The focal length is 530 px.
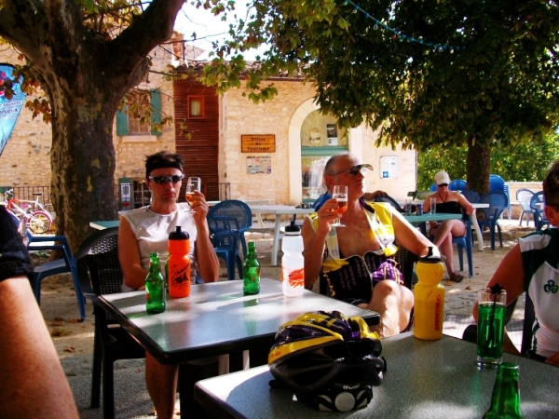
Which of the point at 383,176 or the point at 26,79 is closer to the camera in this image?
the point at 26,79

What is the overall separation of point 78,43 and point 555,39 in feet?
26.3

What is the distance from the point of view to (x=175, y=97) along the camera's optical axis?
54.7ft

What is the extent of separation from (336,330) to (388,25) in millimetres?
9586

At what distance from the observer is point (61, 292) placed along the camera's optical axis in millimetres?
6691

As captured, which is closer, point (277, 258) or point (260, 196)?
point (277, 258)

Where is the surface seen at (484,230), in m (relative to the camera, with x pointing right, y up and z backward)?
(4.81, -0.49, -12.47)

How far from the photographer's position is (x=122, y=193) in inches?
614

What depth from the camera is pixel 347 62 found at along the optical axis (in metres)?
9.79

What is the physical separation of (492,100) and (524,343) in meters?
9.16

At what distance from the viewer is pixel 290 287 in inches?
96.8

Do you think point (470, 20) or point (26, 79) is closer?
point (26, 79)

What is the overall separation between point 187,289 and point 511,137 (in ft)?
32.9

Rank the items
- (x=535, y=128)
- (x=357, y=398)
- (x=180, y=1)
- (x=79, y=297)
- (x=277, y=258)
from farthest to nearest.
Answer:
(x=535, y=128) > (x=277, y=258) > (x=180, y=1) > (x=79, y=297) > (x=357, y=398)

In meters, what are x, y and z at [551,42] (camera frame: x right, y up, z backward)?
(4.79, 2.95, -9.36)

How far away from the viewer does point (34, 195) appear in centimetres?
1600

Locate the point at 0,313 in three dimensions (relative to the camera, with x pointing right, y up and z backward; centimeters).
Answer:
(-46, -17, -87)

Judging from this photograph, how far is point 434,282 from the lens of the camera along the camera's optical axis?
6.01ft

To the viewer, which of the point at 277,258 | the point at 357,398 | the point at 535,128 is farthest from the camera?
the point at 535,128

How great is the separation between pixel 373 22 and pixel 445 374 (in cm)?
929

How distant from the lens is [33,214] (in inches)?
551

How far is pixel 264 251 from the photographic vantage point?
10.1 meters

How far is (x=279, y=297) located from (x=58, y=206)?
18.6ft
